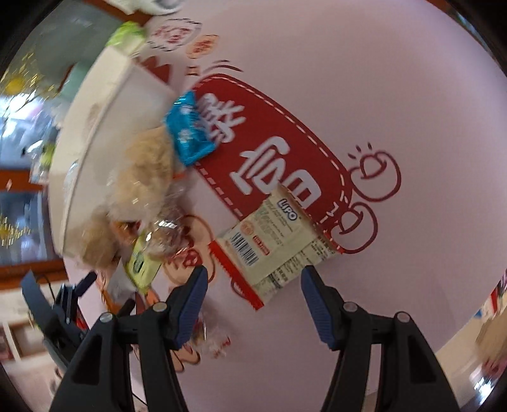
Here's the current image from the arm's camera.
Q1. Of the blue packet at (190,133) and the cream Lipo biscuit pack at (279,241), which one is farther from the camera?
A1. The blue packet.

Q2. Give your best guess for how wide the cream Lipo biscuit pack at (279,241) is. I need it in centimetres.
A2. 6.8 cm.

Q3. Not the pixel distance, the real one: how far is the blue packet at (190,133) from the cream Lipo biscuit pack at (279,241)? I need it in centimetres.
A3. 12.2 cm.

